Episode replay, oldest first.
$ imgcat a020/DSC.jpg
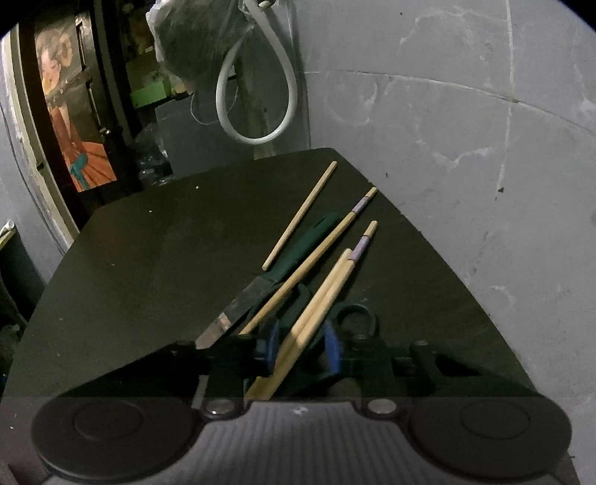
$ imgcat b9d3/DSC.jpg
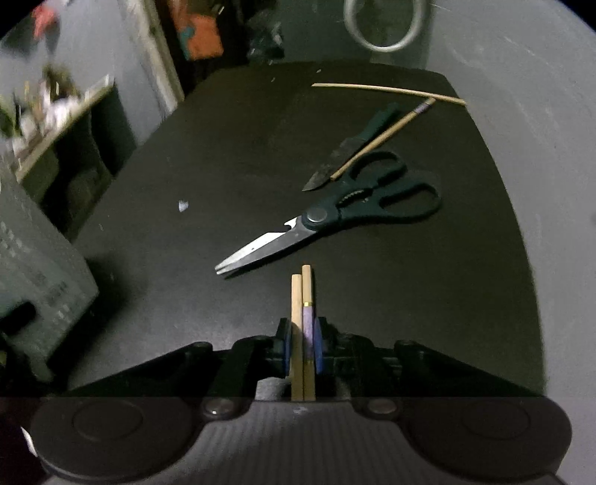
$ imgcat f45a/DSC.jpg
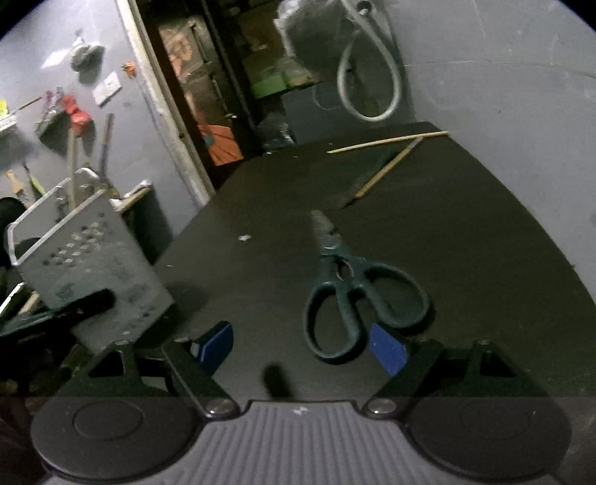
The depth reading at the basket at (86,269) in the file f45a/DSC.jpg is 7.7 inches.
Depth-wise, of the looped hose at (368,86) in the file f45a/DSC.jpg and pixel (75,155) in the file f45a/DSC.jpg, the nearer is the looped hose at (368,86) in the file f45a/DSC.jpg.
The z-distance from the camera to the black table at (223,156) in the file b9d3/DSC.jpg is 11.8 inches.
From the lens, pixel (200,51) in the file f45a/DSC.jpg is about 51.6 inches away.
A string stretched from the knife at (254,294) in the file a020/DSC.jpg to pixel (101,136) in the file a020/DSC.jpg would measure 62.4 inches.
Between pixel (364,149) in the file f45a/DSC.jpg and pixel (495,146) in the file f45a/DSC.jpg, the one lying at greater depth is pixel (364,149) in the file f45a/DSC.jpg.
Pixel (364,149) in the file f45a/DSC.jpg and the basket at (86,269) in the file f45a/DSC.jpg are 19.0 inches apart.
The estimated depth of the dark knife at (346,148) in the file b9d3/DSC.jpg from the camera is 10.9 inches.
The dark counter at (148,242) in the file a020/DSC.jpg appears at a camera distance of 12.1 inches.
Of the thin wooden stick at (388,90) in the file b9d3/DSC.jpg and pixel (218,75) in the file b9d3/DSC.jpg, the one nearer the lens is the thin wooden stick at (388,90) in the file b9d3/DSC.jpg.
